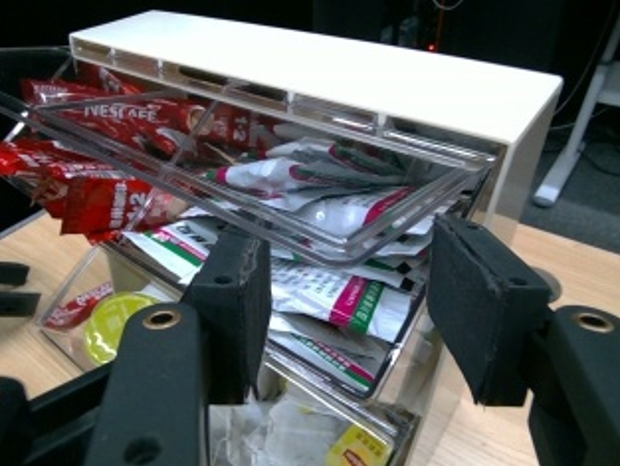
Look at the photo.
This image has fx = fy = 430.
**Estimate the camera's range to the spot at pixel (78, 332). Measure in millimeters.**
310 millimeters.

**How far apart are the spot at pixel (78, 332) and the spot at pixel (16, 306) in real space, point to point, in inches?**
6.0 inches.

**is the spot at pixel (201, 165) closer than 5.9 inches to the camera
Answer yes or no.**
No.

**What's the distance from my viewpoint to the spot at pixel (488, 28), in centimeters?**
158.9 centimeters.

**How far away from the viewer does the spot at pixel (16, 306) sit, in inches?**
16.2 inches.

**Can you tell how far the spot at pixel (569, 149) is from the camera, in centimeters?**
163.2 centimeters.

